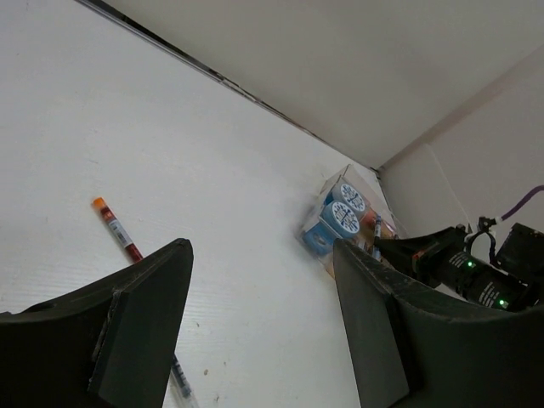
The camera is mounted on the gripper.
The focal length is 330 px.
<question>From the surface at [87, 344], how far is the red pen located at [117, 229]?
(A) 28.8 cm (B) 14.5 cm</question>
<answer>(A)</answer>
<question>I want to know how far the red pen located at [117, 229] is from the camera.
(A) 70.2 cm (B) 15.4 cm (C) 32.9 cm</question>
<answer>(C)</answer>
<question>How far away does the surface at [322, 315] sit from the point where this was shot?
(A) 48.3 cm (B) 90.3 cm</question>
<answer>(A)</answer>
